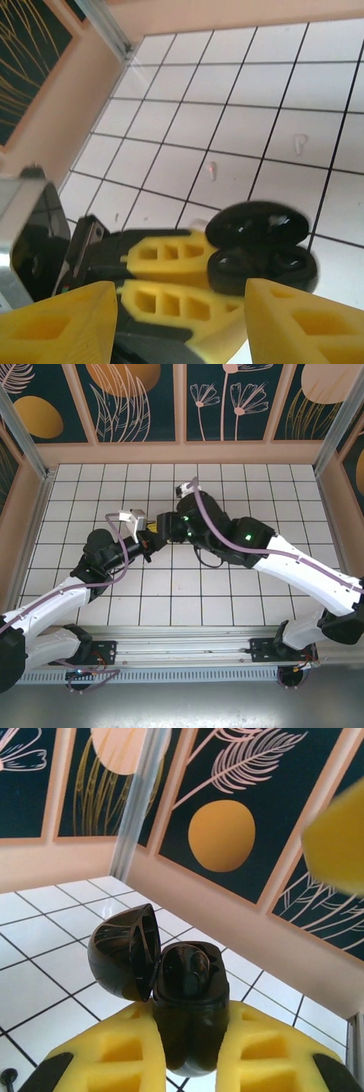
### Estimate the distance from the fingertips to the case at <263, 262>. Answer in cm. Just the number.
5.6

